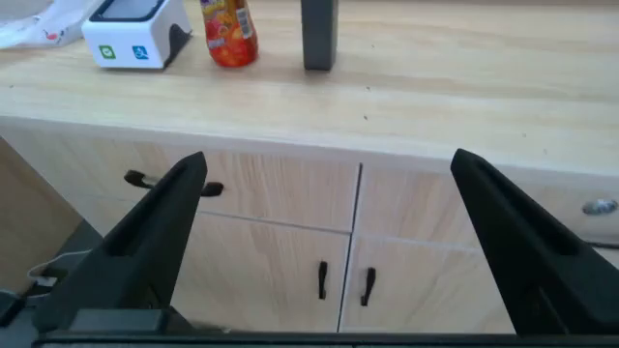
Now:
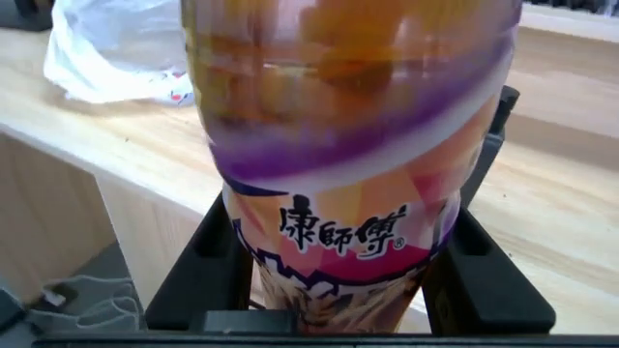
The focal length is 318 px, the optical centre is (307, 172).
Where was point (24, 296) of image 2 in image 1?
[17, 287]
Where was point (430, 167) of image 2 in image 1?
out of view
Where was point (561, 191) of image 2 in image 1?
[422, 31]
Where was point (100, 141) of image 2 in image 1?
out of view
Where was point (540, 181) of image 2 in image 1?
[406, 27]
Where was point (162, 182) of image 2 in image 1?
[57, 111]
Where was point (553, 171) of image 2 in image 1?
[419, 16]
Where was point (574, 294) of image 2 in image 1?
[416, 102]
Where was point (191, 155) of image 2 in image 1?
[78, 84]
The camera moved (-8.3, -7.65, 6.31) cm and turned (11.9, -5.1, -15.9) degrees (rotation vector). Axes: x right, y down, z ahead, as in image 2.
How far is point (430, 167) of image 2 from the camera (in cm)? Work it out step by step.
Match in image 1: out of view, so can't triangulate
Estimated depth ≈ 6.2 cm
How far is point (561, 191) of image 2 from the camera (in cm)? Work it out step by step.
Match in image 1: (422, 31)
Lens distortion: small
Corrected for the turn = (422, 31) rotated by (-11.9, 5.1, 15.9) degrees = (472, 139)
Disparity in x = 472 − 561 = -89 px
Pixels from centre = 472 − 307 = 165 px
Depth = (focal length × move right − pixels from centre × move ahead) / disparity = (318 × (-8.3) − 165 × 6.31) / (-89) = (-2639.4 − 1041.15) / (-89) = -3680.55 / (-89) = 41.4 cm
